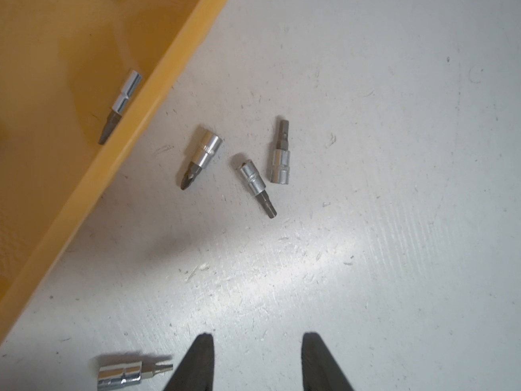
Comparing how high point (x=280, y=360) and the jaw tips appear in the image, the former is lower.
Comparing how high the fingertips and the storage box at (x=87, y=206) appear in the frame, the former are lower.
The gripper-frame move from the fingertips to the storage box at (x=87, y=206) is 4.5 centimeters left, 4.5 centimeters up and 0.7 centimeters forward.
